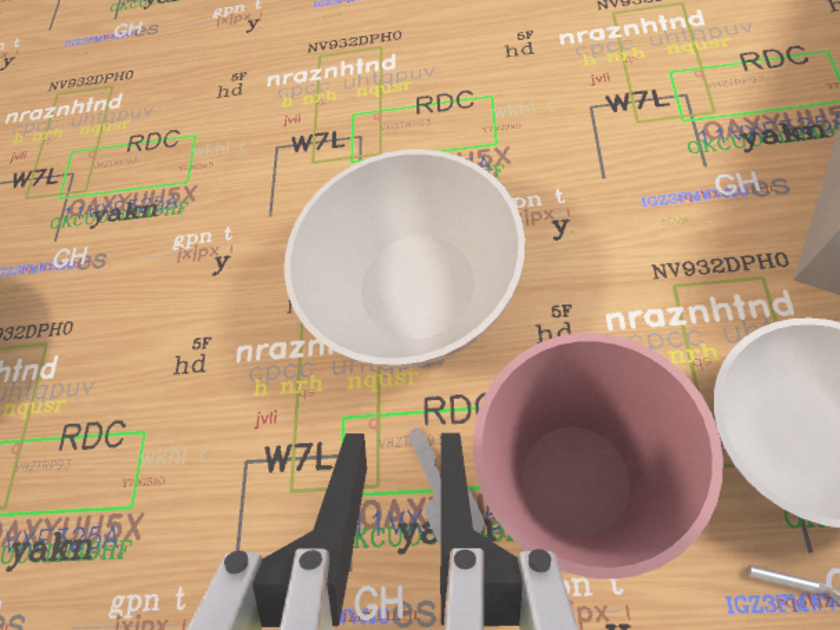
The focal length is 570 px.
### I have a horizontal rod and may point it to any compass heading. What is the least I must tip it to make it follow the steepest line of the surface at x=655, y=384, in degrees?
82 degrees

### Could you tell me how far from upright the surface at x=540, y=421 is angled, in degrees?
8 degrees

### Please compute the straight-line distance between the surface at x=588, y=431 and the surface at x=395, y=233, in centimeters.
14.5 centimetres

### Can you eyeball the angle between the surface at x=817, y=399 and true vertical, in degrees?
90 degrees

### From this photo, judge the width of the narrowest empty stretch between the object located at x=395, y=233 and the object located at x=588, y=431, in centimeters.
3.5 centimetres

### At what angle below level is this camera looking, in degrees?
65 degrees

